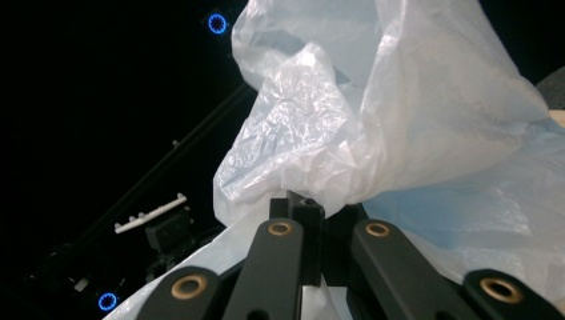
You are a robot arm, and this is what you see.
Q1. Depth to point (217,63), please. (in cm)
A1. 86.9 centimeters

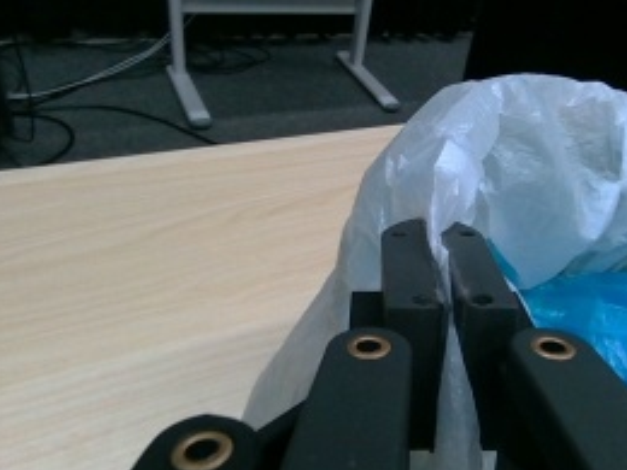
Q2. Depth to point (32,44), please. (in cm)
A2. 209.6 centimeters

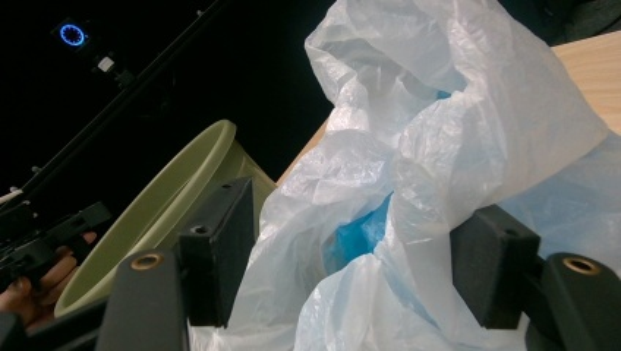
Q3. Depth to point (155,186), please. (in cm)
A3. 38.8 centimeters

